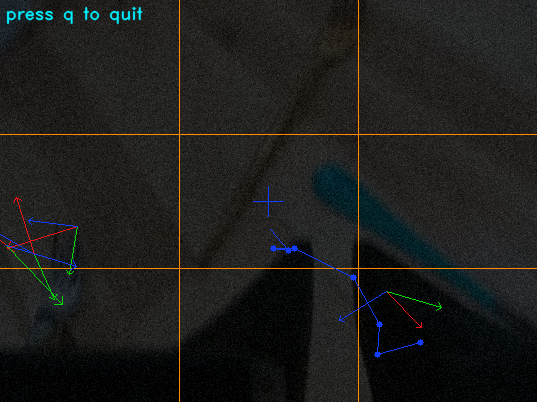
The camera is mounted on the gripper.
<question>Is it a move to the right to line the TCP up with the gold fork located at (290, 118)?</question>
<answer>no</answer>
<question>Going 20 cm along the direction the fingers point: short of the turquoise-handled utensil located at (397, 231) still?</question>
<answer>no</answer>
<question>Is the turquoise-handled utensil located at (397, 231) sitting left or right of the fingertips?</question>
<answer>right</answer>
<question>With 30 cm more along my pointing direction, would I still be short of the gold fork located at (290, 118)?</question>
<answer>no</answer>
